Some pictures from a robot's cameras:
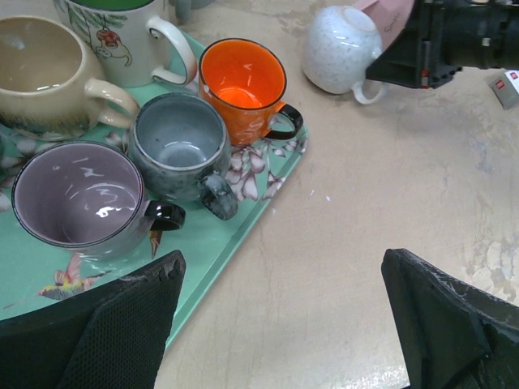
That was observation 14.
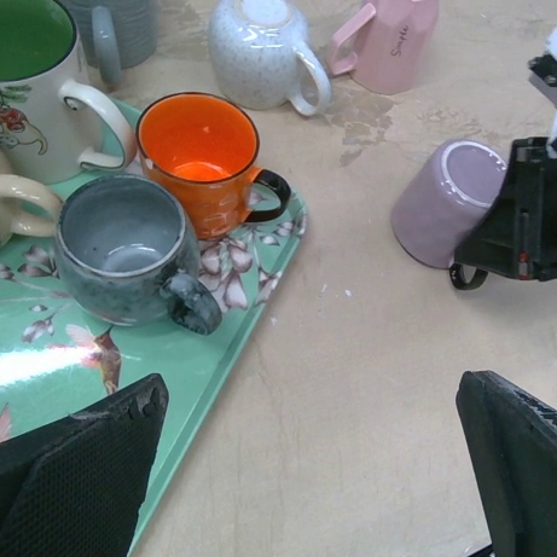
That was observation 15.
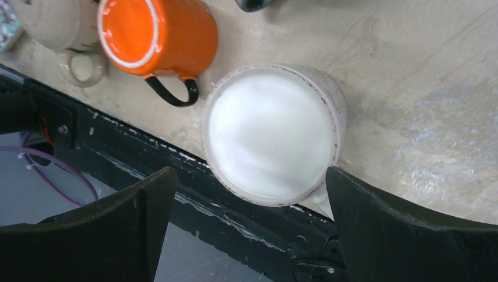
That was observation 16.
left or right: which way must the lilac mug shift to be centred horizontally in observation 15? Left.
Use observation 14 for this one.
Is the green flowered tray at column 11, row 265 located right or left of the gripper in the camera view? Left.
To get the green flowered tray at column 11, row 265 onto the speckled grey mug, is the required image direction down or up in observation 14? Up.
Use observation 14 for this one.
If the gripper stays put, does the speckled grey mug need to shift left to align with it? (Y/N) N.
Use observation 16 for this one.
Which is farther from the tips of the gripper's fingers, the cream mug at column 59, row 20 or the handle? The cream mug.
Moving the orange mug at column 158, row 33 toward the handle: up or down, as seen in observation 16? Down.
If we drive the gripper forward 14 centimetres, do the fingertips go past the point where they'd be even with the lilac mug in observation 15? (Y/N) N.
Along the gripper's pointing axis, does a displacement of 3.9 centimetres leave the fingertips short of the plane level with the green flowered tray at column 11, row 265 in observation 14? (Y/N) Y.
